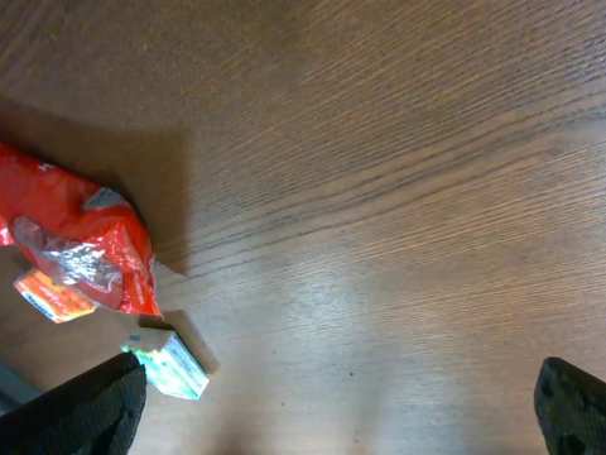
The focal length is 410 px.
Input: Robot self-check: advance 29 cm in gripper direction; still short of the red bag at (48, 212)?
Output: nope
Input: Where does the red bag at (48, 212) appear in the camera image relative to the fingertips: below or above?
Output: above
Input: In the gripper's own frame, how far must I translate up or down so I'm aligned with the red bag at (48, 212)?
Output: down: 2.8 cm
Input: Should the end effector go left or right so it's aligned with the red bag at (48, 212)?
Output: left
